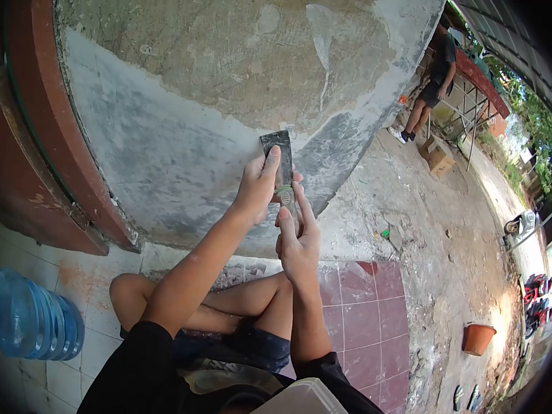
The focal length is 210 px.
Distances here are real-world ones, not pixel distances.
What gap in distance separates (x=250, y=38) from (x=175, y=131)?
0.203 meters

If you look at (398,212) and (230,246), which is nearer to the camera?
(230,246)

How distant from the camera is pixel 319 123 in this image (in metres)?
0.321

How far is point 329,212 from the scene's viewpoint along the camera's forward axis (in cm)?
107.0

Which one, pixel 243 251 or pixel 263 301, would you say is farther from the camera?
pixel 243 251

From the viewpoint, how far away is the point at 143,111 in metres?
0.277

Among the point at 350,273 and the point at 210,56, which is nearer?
the point at 210,56

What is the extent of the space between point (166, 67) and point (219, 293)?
2.028 feet

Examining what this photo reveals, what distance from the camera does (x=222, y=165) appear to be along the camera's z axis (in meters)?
0.399

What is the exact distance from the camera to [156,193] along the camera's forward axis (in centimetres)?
45.8

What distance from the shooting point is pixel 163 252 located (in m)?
0.714

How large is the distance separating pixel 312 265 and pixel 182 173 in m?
0.313

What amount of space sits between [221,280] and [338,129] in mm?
645

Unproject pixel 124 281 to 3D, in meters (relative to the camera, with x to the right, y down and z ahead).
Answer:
(-0.413, 0.208, 0.448)

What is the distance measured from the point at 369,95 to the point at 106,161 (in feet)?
1.752

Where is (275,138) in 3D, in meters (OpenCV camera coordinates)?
(0.001, -0.112, 0.336)

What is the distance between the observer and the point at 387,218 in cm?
117.9

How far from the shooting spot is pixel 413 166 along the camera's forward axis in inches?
64.33

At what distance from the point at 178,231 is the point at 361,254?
2.742 ft

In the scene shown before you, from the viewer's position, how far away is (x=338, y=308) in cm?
77.2

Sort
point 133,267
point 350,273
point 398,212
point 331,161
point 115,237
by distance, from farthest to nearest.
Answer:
point 398,212 → point 350,273 → point 133,267 → point 115,237 → point 331,161

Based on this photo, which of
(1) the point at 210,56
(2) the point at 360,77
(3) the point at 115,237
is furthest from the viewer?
(3) the point at 115,237

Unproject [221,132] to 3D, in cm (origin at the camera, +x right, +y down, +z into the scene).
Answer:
(-8.9, -12.7, 33.3)
